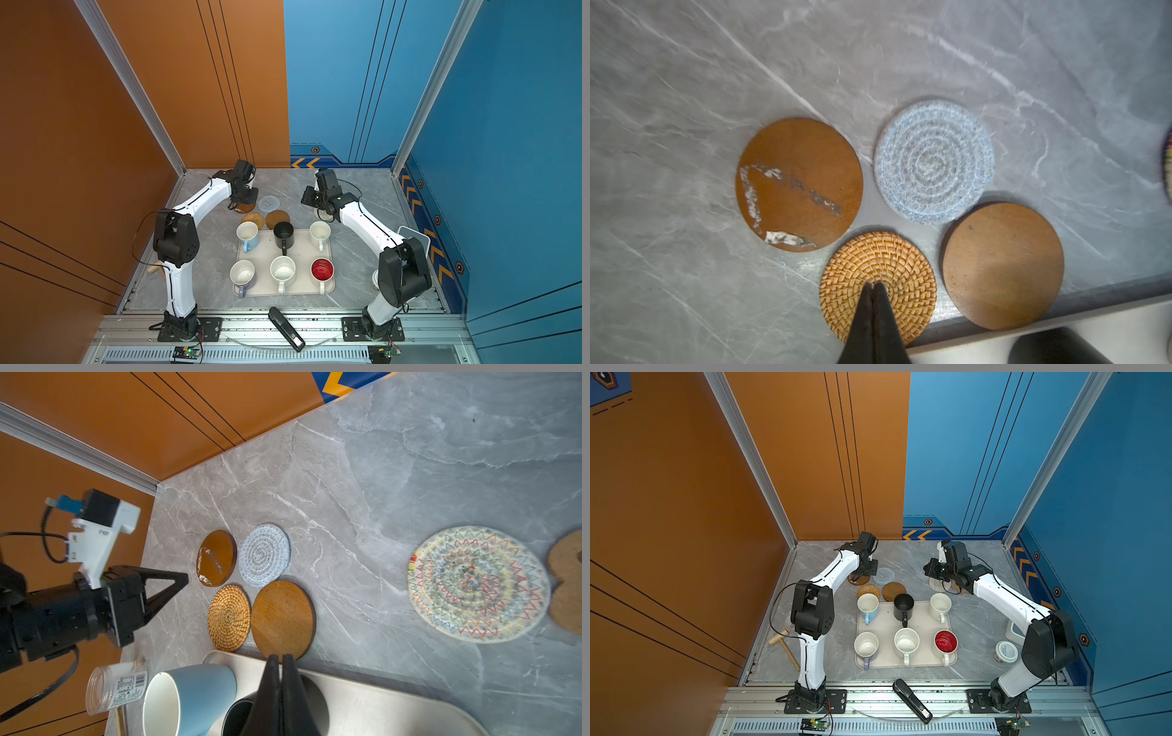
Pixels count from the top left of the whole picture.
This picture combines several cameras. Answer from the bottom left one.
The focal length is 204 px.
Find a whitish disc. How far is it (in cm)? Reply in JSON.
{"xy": [478, 583], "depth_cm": 19.7}
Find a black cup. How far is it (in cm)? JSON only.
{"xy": [317, 700], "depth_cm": 24.0}
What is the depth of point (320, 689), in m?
0.255
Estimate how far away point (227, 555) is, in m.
0.393
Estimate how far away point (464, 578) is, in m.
0.204
